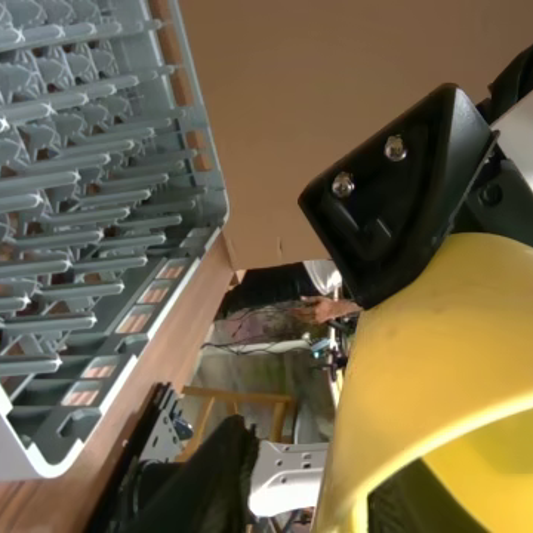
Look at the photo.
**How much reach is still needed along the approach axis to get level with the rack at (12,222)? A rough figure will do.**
32 centimetres

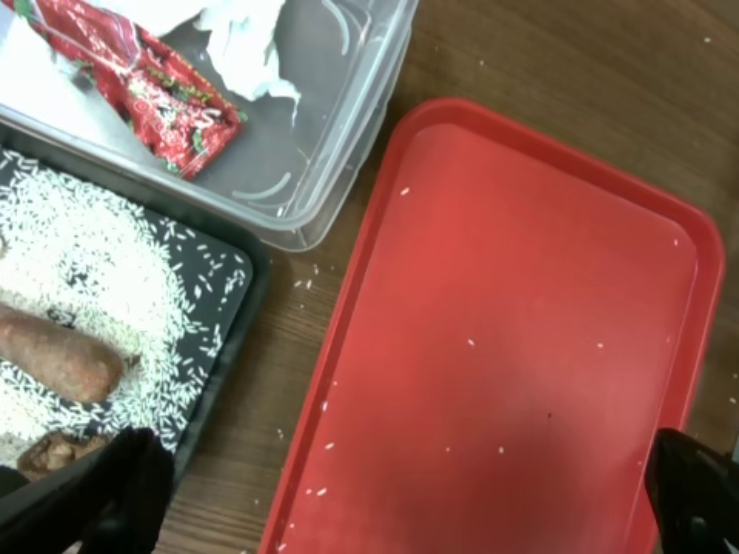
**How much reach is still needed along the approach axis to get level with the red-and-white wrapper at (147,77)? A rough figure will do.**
23 centimetres

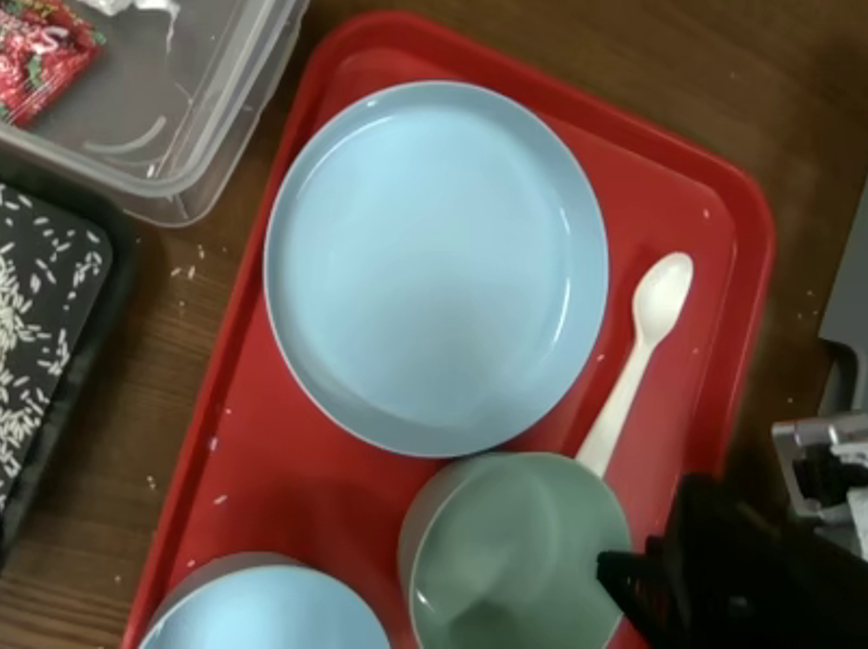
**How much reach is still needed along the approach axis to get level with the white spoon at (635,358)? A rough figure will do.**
26 centimetres

